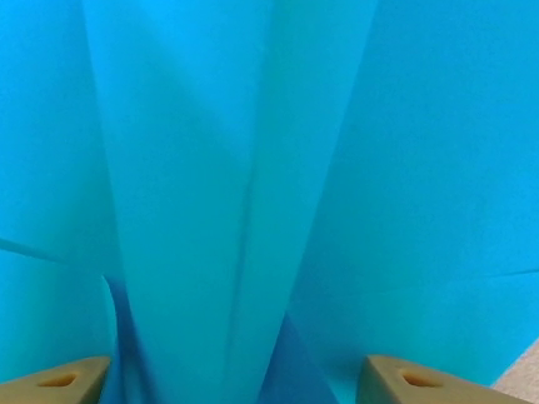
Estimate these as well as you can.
Input: how much do i slide the jaws over and up or down so they're lined up on the plane at x=240, y=154
Give it in inches.
Output: 0.0 inches to the left and 1.8 inches up
Input: What's the camera depth reading for the plane at x=240, y=154 in inches?
Output: 3.0 inches
